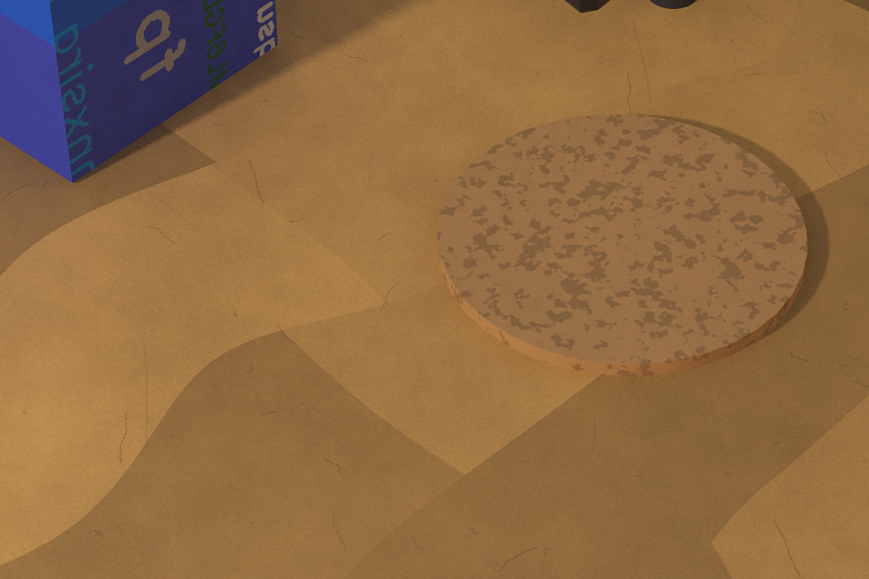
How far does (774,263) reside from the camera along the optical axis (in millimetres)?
665

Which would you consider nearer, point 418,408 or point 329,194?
point 418,408

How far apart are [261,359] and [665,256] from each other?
0.332 feet

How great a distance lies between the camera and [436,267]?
2.200ft

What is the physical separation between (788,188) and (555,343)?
0.084 meters

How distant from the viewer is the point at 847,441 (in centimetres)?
62.9

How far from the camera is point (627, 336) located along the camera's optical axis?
64.8cm

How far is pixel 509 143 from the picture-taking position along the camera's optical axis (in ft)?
2.289

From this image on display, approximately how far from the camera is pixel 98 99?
684 millimetres

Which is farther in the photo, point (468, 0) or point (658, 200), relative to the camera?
point (468, 0)

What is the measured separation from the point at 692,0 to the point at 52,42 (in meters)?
0.182

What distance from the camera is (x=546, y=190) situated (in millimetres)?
685

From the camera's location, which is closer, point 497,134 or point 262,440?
point 262,440

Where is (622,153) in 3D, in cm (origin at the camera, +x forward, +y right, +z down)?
(69.5, 4.7, -3.4)

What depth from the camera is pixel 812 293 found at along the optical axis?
26.12 inches

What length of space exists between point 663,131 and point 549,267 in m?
0.058

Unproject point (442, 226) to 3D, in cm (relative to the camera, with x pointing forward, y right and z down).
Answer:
(67.5, 0.2, -1.5)
